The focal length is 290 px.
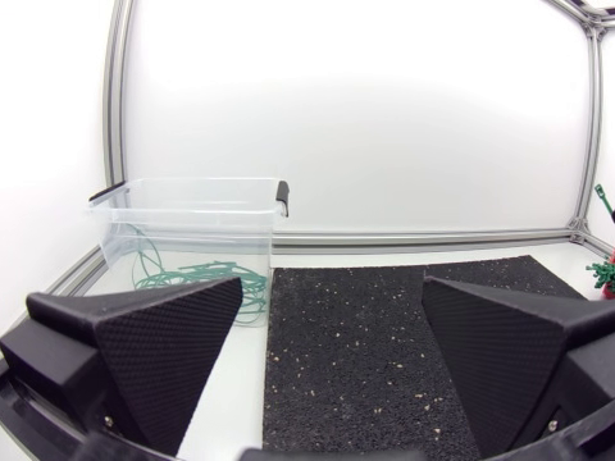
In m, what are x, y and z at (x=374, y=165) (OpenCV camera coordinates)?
(0.144, -0.138, 0.601)

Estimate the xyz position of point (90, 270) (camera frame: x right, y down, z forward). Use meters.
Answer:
(-0.407, 0.083, 0.430)

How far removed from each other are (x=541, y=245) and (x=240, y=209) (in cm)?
81.3

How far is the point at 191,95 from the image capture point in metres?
0.524

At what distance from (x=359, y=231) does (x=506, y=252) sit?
396 millimetres

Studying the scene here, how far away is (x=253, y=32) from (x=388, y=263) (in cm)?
55.5

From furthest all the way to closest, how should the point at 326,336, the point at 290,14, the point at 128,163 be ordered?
1. the point at 128,163
2. the point at 290,14
3. the point at 326,336

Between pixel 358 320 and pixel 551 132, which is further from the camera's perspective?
pixel 551 132

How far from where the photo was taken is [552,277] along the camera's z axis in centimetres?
45.9

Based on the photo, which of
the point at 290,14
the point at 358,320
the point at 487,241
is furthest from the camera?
the point at 487,241

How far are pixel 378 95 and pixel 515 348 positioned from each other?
1.953 feet

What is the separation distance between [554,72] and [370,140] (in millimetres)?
624

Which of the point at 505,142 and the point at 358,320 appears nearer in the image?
the point at 358,320

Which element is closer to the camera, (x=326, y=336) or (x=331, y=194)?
(x=326, y=336)

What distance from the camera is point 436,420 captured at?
0.741 ft

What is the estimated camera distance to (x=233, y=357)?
0.331 meters

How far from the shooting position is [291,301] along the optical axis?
0.433 meters

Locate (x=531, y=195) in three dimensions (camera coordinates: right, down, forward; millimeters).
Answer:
(636, -90, 647)

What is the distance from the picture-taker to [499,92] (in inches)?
21.29

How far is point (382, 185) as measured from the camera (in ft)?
2.026

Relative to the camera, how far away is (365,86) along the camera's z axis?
1.757ft

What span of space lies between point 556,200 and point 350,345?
32.27 inches

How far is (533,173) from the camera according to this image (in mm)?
624
